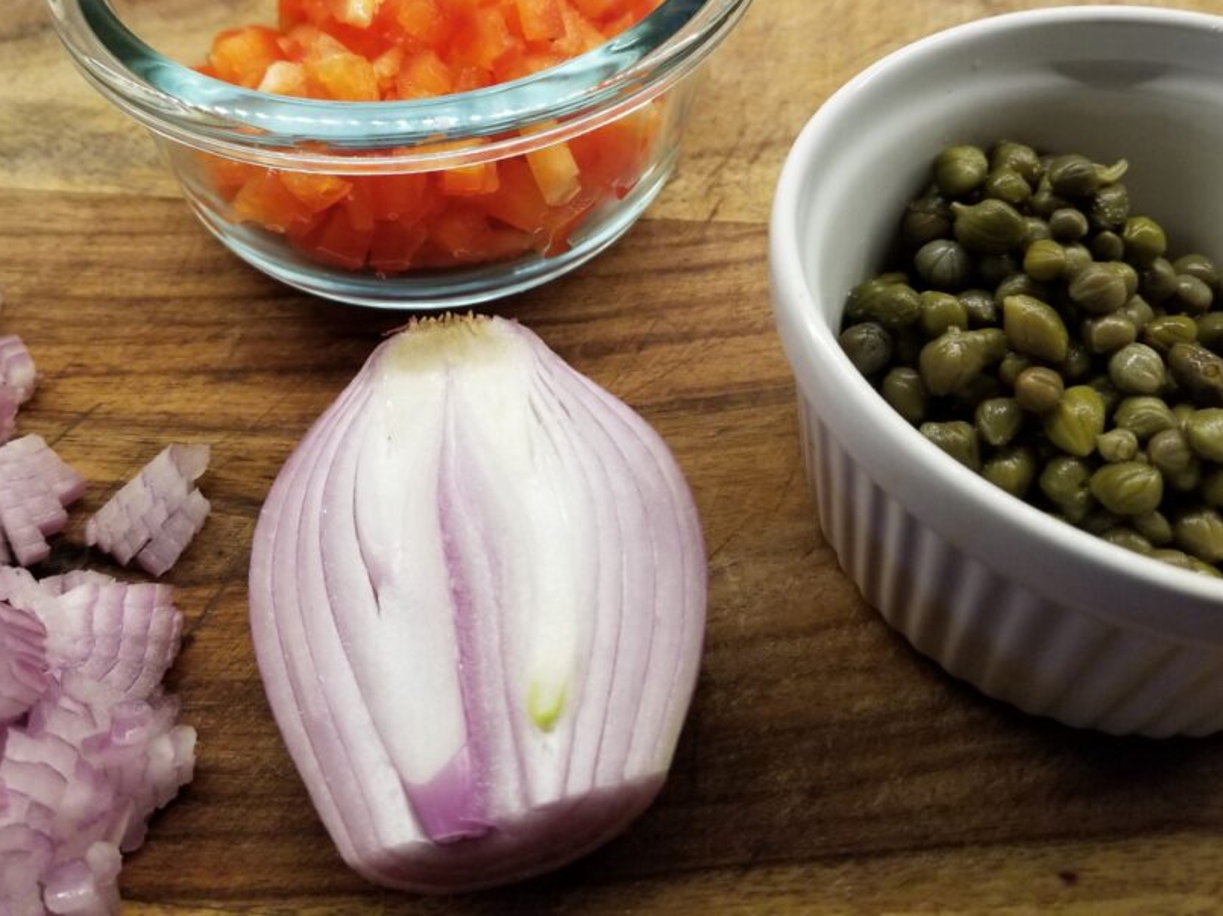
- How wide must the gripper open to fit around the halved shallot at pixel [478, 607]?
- about 1.6 in
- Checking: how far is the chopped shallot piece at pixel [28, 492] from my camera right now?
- about 8.7 in
